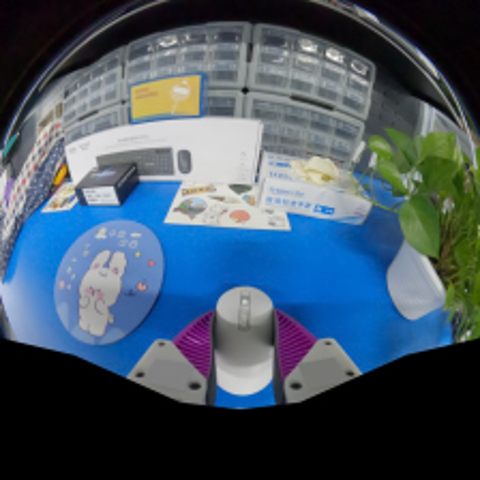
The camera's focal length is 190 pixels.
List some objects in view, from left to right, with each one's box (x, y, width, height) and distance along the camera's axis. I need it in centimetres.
- blue round mouse pad: [54, 221, 111, 124]; 20.7 cm
- white keyboard box: [66, 118, 198, 66]; 32.5 cm
- small black box: [75, 163, 64, 43]; 27.9 cm
- yellow box: [131, 73, 75, 49]; 24.1 cm
- sticker sheet: [165, 182, 126, 49]; 32.5 cm
- clear plastic drawer cabinet: [206, 90, 38, 28]; 30.5 cm
- clear plastic drawer cabinet: [244, 92, 120, 75]; 34.1 cm

